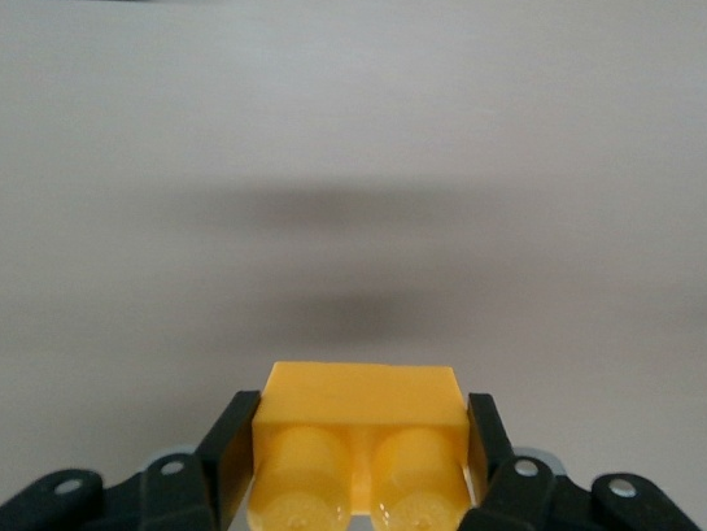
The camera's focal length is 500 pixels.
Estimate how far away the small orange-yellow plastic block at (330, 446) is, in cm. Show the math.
True size: about 6.0 cm
Opposite edges: (254, 446), (466, 446)
Apparent size = 466 - 254 = 212 px
Distance = focal length * true size / apparent size = 500 * 6.0 / 212 = 14.2 cm
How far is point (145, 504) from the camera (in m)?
0.098
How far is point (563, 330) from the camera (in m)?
0.392
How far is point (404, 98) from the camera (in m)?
0.341
